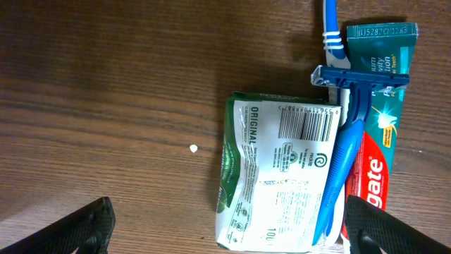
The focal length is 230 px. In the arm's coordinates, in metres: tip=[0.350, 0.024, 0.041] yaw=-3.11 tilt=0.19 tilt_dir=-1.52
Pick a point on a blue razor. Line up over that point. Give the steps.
Blue razor: pixel (363, 82)
Where the gripper would land: (223, 173)
Offset right in the image ~ 0.067 m
Offset up in the image ~ 0.051 m
Image right, in the arm's axes = (cos(yaw), sin(yaw)) = (cos(-3.11), sin(-3.11)) = (-1.000, -0.032)
Image up, in the arm's axes = (-sin(yaw), cos(yaw)) = (0.032, -1.000)
Move = offset right * image right + offset up * image up = 0.067 * (-1.000, -0.032) + 0.051 * (0.032, -1.000) = (-0.065, -0.053) m
New position = tip + move = (0.350, 0.024) + (-0.065, -0.053) = (0.285, -0.029) m
Length of the move = sqrt((-0.065)**2 + (-0.053)**2) = 0.084 m
Lined up to begin with (within 0.02 m)? 0.084 >= 0.02, so no
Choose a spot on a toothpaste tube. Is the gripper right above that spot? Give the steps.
Toothpaste tube: pixel (381, 42)
Where the gripper would land: (223, 173)
Offset right in the image ~ 0.082 m
Offset up in the image ~ 0.070 m
Image right, in the arm's axes = (cos(yaw), sin(yaw)) = (cos(-3.11), sin(-3.11)) = (-1.000, -0.032)
Image up, in the arm's axes = (-sin(yaw), cos(yaw)) = (0.032, -1.000)
Move = offset right * image right + offset up * image up = 0.082 * (-1.000, -0.032) + 0.070 * (0.032, -1.000) = (-0.080, -0.073) m
New position = tip + move = (0.350, 0.024) + (-0.080, -0.073) = (0.270, -0.049) m
Length of the move = sqrt((-0.080)**2 + (-0.073)**2) = 0.108 m
Lined up (within 0.02 m)? 0.108 >= 0.02, so no
